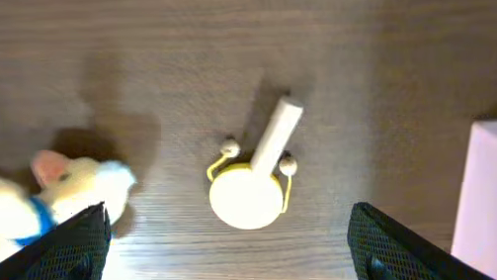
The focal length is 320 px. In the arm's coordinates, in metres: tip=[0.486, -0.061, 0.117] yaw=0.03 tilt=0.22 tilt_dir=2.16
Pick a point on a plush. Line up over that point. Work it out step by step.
Plush: at (23, 211)
Spot straight below the gripper: (251, 109)
Gap right in the picture ≈ -0.128 m
Gap up in the picture ≈ -0.051 m
Picture right, in the arm's axes = (cos(yaw), sin(yaw)) = (cos(0.03), sin(0.03)) = (1.000, 0.030)
Picture up, in the arm's axes = (-sin(yaw), cos(yaw)) = (-0.030, 1.000)
Move = gap right × picture right + gap up × picture up = -0.128 × (1.000, 0.030) + (-0.051) × (-0.030, 1.000) = (-0.126, -0.055) m
Goal = tip + move = (0.486, -0.061) + (-0.126, -0.055) = (0.360, -0.116) m
Length of the move = √((-0.126)² + (-0.055)²) = 0.137 m
Lined up to begin with (within 0.02 m)? 0.137 ≥ 0.02, so no
